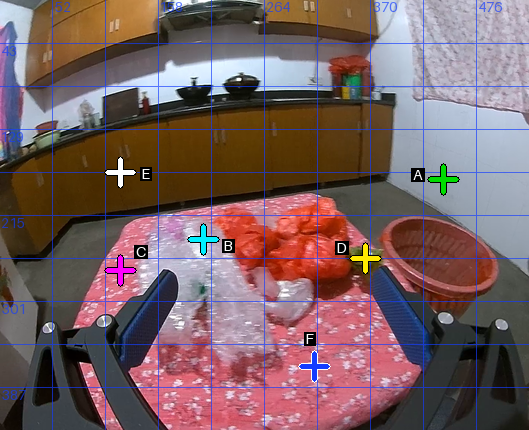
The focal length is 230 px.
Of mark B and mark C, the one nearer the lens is mark B.
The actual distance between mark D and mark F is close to 166 millimetres.
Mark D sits 307 millimetres from the camera.
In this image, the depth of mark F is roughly 218 millimetres.
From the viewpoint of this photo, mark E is 1579 millimetres away.
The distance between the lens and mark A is 1343 millimetres.
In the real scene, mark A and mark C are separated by 1904 millimetres, point to point.
